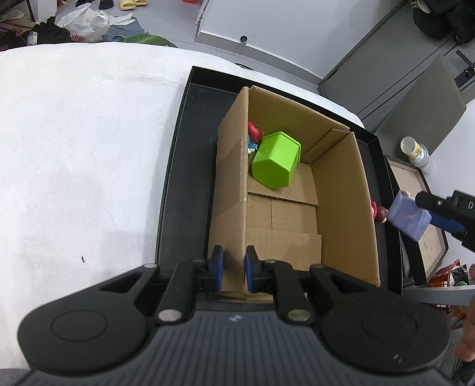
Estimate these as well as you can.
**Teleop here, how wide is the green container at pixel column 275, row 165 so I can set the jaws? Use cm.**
5.0

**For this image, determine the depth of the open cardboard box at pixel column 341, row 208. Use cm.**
25.6

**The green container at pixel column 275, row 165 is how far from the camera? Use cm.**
24.4

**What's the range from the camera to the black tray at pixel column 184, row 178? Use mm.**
251

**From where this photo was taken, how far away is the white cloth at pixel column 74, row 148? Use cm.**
21.1

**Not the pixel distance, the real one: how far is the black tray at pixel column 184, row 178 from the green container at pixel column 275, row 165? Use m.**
0.104

